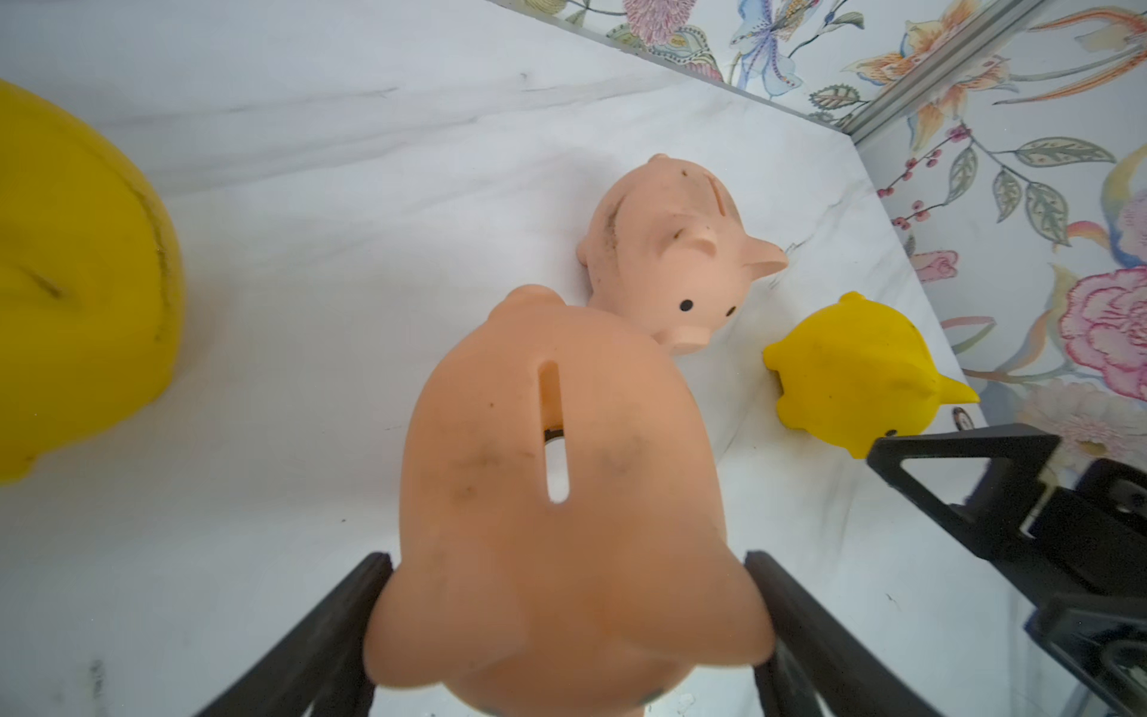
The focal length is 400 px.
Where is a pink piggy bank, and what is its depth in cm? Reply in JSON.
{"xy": [666, 250], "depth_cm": 21.5}
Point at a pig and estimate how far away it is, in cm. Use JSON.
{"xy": [603, 584], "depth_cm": 8.0}
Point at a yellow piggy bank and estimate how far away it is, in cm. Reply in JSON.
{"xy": [866, 386], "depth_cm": 28.4}
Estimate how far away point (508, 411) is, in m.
0.090
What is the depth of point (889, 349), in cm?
28.4
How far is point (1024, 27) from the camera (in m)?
0.536
